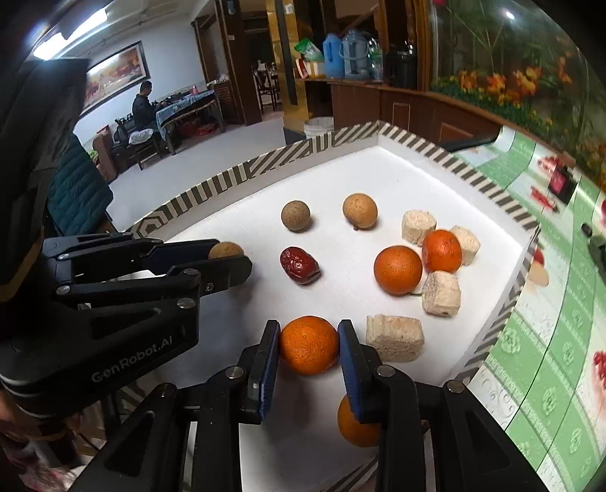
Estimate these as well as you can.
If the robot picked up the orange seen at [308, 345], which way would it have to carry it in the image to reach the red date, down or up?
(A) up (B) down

(A) up

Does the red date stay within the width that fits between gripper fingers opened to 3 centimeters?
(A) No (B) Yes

(B) Yes

